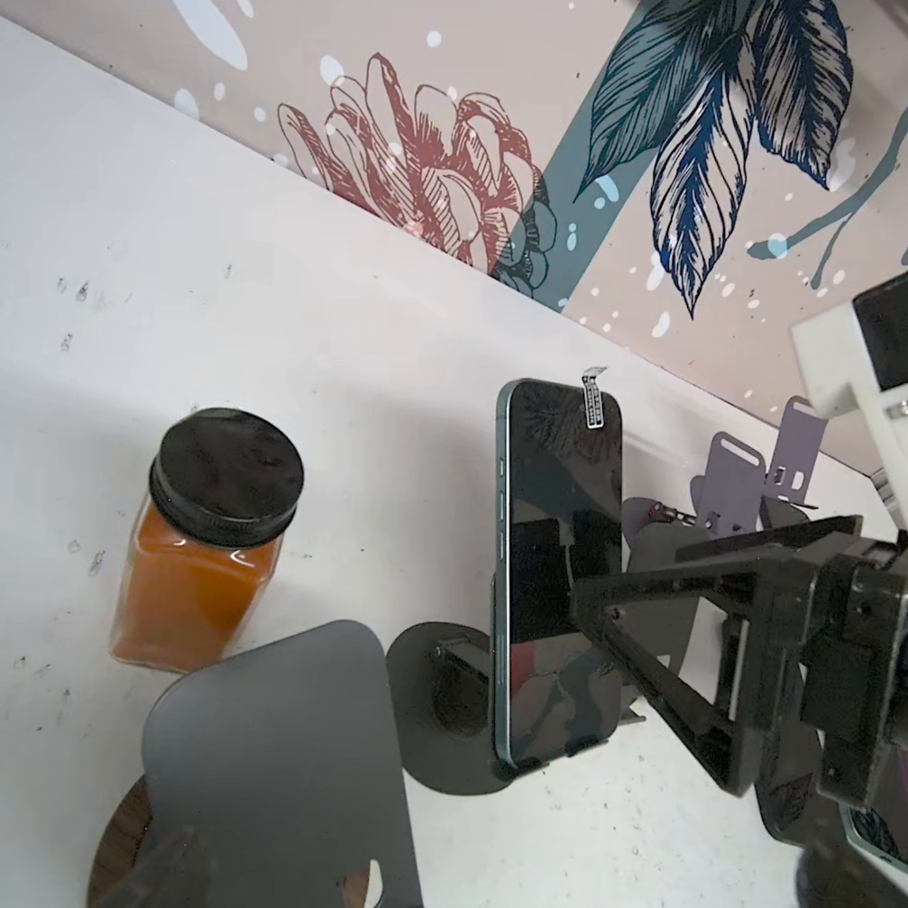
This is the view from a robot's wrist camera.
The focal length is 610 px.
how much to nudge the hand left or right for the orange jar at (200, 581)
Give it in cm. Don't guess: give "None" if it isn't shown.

From here, 9.4 centimeters to the left.

